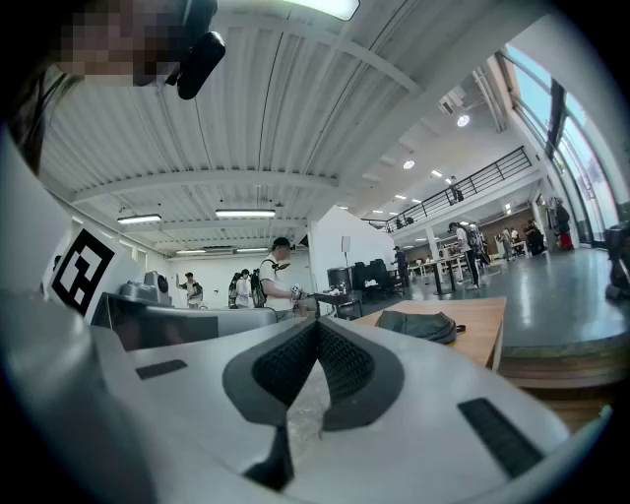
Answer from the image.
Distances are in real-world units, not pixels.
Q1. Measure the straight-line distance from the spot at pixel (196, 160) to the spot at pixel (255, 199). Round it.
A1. Estimated: 1.5 m.

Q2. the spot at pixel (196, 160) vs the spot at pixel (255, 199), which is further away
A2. My answer is the spot at pixel (255, 199).

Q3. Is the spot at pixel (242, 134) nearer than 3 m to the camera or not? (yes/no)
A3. Yes.

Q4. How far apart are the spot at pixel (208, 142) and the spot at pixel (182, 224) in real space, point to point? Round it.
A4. Straight line: 3.1 m.

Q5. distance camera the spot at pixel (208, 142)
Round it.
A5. Looks like 1.5 m.

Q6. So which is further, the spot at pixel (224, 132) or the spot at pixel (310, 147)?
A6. That would be the spot at pixel (310, 147).

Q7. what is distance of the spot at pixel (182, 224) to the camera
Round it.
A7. Somewhere near 3.3 m.

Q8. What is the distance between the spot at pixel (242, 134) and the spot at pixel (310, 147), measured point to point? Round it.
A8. That's roughly 1.0 m.

